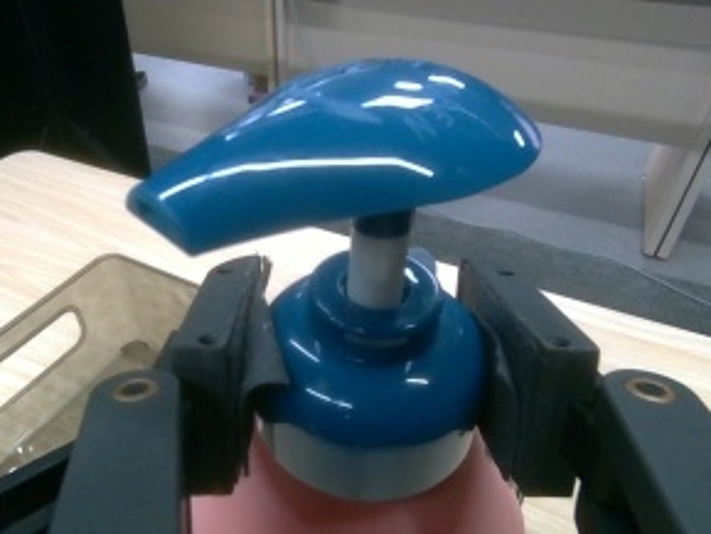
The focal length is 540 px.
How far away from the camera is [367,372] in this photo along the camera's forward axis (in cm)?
7.8

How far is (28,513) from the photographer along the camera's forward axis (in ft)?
0.20

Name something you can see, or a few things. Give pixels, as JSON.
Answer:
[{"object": "glossy blue pump-bottle cap", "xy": [343, 163]}]

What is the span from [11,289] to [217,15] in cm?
147.6

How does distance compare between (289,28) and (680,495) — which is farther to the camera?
(289,28)

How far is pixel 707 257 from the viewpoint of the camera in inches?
62.38

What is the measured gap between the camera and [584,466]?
2.88 inches

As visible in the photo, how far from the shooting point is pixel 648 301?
4.691 feet

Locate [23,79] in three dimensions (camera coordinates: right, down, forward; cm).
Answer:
(-82.0, -46.3, 124.2)

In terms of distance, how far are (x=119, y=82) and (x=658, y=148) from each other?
65.82 inches

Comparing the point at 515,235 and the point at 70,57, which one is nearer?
the point at 70,57

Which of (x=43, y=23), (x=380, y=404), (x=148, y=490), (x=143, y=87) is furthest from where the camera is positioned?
(x=143, y=87)

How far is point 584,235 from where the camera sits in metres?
1.65

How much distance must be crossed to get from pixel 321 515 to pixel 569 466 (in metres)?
0.04

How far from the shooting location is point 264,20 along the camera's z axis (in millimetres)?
1581

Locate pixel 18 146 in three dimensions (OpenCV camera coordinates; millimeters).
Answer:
(-851, -305, 1273)

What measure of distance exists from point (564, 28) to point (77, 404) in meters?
1.40

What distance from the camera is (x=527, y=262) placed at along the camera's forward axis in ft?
5.05
